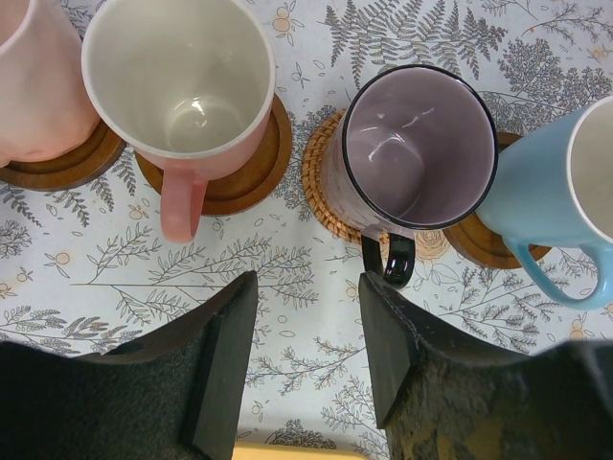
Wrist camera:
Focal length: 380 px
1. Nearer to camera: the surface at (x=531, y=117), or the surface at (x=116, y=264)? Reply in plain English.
It's the surface at (x=116, y=264).
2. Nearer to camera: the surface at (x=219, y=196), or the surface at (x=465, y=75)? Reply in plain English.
It's the surface at (x=219, y=196).
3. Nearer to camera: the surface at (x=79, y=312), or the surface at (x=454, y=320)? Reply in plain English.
It's the surface at (x=79, y=312).
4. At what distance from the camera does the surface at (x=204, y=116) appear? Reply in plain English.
It's about 0.265 m away.
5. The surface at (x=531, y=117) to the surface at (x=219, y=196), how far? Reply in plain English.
0.266 m
